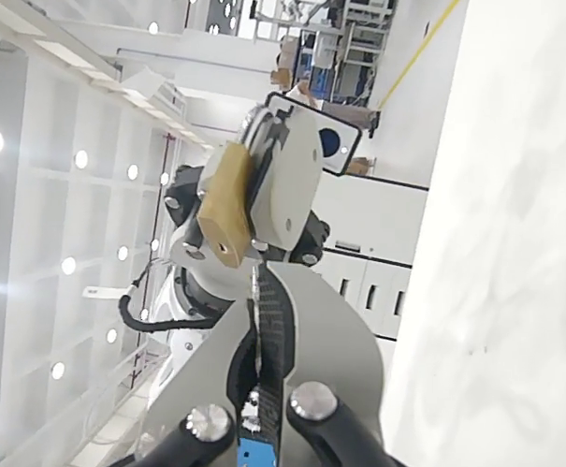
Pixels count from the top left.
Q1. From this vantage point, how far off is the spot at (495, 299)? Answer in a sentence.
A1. The depth is 32.7 centimetres.

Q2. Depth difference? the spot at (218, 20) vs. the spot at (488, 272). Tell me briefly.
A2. Just about 587.3 centimetres.

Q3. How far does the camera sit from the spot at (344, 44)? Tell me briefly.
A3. 587.1 centimetres, roughly.

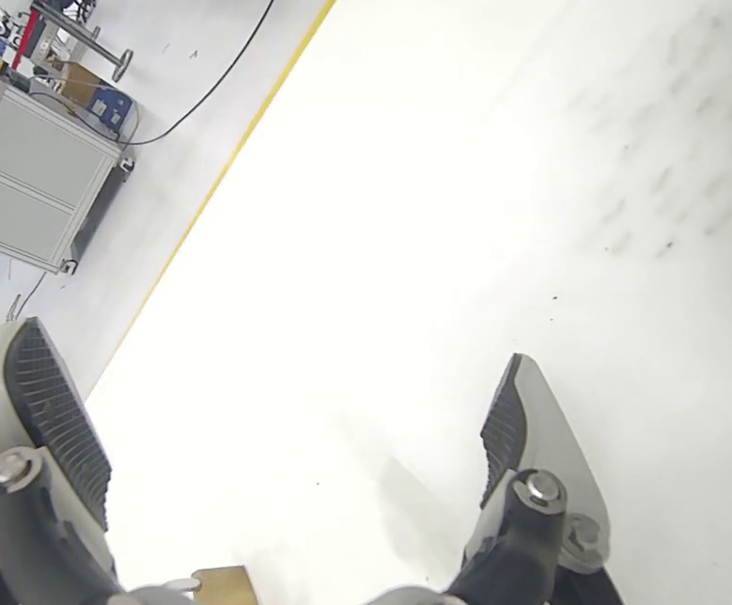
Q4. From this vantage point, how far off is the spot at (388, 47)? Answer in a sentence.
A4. The depth is 31.8 centimetres.

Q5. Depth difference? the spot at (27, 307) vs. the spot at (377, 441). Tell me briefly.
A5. Just about 313.4 centimetres.

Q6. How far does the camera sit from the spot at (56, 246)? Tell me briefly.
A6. 267.4 centimetres, roughly.

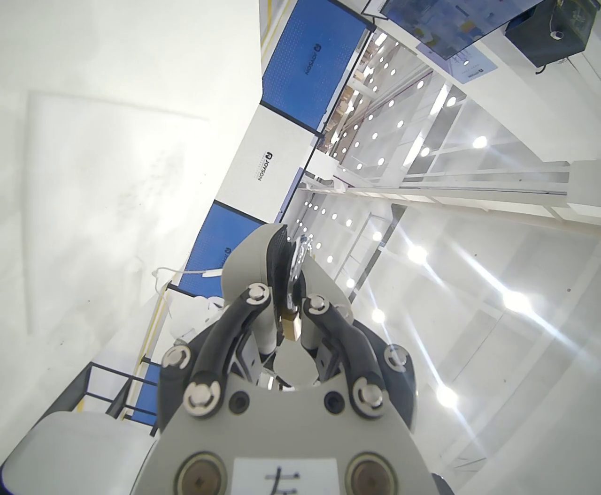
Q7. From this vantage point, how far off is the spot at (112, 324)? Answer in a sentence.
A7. The depth is 35.4 centimetres.

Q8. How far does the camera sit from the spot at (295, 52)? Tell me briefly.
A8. 268.7 centimetres, roughly.

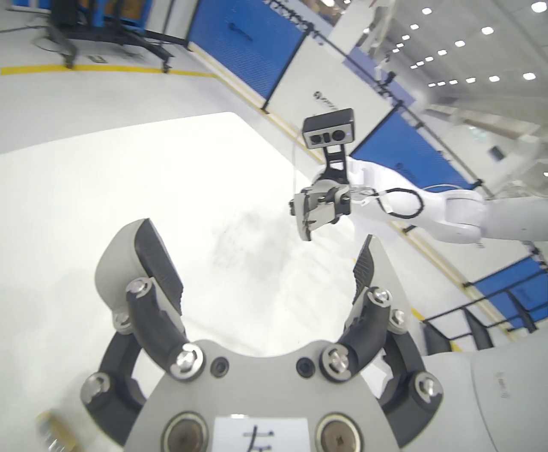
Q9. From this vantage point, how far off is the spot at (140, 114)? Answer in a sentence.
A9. The depth is 145.2 centimetres.

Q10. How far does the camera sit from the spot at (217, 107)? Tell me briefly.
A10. 221.0 centimetres, roughly.

